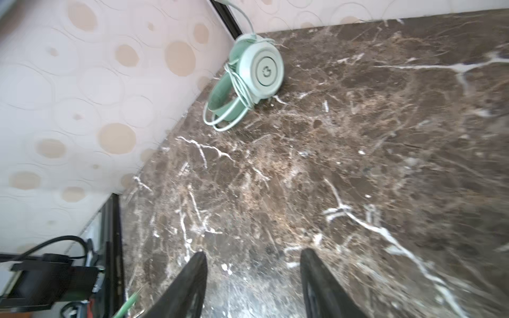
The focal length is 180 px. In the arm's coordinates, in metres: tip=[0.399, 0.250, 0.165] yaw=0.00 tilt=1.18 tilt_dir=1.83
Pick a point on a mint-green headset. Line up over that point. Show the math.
Mint-green headset: at (253, 66)
Going straight down, the gripper lands at: (324, 277)
Error right in the image ~ -0.037 m
Error up in the image ~ 0.317 m
Image right, in the arm's axes = (cos(yaw), sin(yaw)) = (cos(0.00), sin(0.00)) = (1.000, 0.000)
Image up, in the arm's axes = (-sin(yaw), cos(yaw)) = (0.000, 1.000)
Move = error right * image right + error up * image up = -0.037 * (1.000, 0.000) + 0.317 * (0.000, 1.000) = (-0.037, 0.317) m
Target = tip + move = (0.399, 0.250) + (-0.037, 0.317) = (0.362, 0.567) m
Length of the move = sqrt((-0.037)**2 + 0.317**2) = 0.319 m
Already lined up (within 0.02 m)? 0.319 >= 0.02, so no
